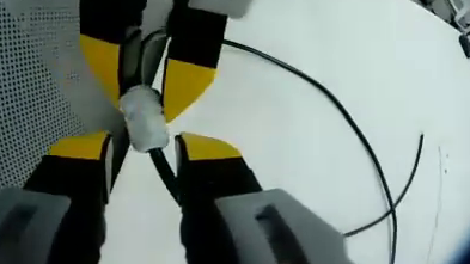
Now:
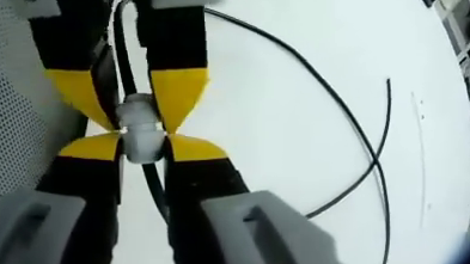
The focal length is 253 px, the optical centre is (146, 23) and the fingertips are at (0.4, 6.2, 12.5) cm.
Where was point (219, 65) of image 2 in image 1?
[255, 99]
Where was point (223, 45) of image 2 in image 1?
[260, 82]
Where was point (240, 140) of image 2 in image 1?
[266, 166]
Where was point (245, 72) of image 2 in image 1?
[277, 107]
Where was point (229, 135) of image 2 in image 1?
[252, 156]
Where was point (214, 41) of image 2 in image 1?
[254, 77]
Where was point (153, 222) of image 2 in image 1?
[167, 220]
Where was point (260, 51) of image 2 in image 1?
[295, 91]
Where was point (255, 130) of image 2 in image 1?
[279, 162]
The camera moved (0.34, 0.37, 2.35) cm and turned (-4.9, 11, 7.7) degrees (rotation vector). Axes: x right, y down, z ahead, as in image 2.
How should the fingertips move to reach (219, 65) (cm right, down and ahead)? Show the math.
In image 1: (255, 99)
Lens distortion: too large to triangulate
Depth ~ 27.7 cm
Right of the camera ~ 8.3 cm
Down from the camera ~ 4.7 cm
Offset = (right, down, depth) - fingertips = (8.3, 4.7, 27.7) - (0.4, 6.2, 12.5) = (7.9, -1.5, 15.2) cm
Would closing now pinch that exact spot? no
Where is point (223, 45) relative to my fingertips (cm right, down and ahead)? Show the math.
In image 1: (260, 82)
Lens distortion: too large to triangulate
Depth ~ 29.3 cm
Right of the camera ~ 9.2 cm
Down from the camera ~ 2.7 cm
Offset = (right, down, depth) - fingertips = (9.2, 2.7, 29.3) - (0.4, 6.2, 12.5) = (8.8, -3.5, 16.8) cm
Would closing now pinch that exact spot? no
